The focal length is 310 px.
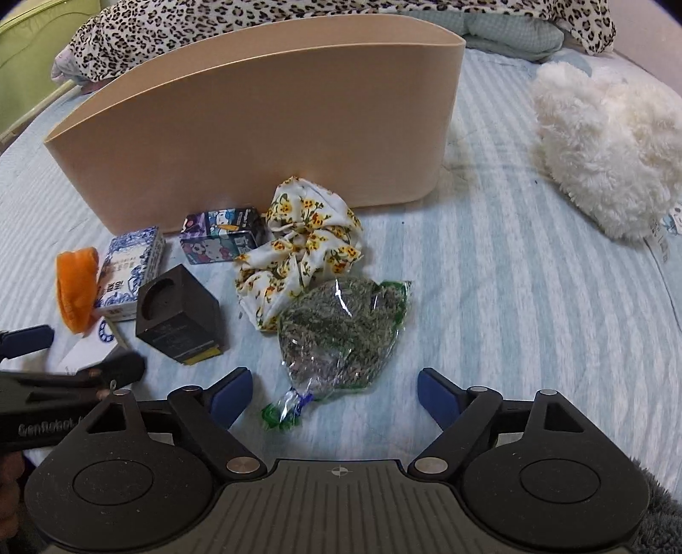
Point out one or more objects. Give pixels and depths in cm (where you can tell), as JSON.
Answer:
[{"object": "tan bin", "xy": [264, 124], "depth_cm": 14.5}, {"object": "white plush", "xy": [604, 153]}, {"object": "leopard blanket", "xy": [299, 13]}, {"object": "floral scrunchie", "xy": [303, 252], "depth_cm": 17.0}, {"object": "herb bag", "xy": [341, 336], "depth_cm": 14.5}, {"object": "striped bed", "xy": [490, 298], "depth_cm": 17.5}]

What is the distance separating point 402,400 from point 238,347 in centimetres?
9.2

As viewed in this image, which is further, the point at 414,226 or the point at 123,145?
the point at 414,226

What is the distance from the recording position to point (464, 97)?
0.326 m

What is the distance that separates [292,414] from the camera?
14.1 centimetres

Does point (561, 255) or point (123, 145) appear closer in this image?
point (123, 145)

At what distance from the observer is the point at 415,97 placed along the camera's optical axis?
0.454 ft

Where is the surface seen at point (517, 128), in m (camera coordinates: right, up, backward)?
(0.200, 0.192, -0.280)

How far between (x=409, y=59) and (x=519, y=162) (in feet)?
0.602

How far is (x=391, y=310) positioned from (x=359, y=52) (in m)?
0.127

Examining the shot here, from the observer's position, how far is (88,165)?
5.77 inches

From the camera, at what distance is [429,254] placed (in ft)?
0.637

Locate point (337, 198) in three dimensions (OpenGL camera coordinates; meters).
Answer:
(-0.001, 0.055, -0.166)

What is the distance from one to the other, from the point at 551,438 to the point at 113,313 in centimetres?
22.8

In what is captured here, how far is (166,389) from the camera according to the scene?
0.158m

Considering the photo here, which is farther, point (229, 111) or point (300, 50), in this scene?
point (229, 111)

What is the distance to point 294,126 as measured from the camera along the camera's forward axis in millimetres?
149

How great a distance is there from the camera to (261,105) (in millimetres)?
135
